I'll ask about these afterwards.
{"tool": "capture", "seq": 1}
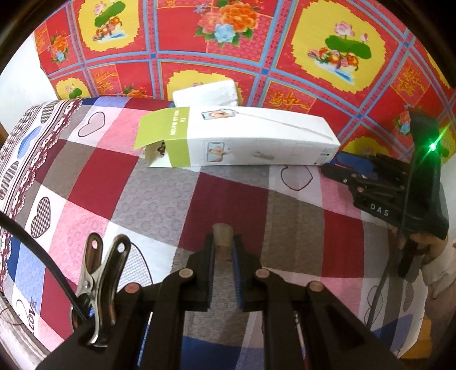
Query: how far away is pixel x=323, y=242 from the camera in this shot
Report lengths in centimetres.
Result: About 16.0 centimetres.
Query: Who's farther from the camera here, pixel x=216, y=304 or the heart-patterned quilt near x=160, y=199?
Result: The heart-patterned quilt near x=160, y=199.
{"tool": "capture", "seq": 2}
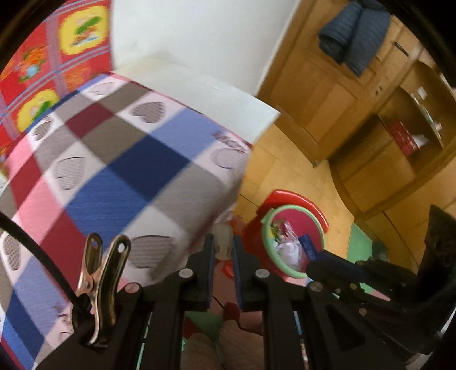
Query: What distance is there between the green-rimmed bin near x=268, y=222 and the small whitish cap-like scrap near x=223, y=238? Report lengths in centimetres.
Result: About 41.3 centimetres.
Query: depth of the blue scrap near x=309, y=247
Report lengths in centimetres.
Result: About 14.6 centimetres.
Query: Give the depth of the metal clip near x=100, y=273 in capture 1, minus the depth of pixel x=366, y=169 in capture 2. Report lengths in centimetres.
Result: -95.4 centimetres.
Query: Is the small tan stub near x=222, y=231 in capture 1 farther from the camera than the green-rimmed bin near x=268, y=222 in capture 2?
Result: No.
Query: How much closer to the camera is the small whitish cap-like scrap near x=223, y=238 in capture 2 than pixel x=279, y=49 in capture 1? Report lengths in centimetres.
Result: 2.1 centimetres.
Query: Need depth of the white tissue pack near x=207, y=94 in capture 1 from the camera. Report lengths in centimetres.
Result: About 18.6 centimetres.
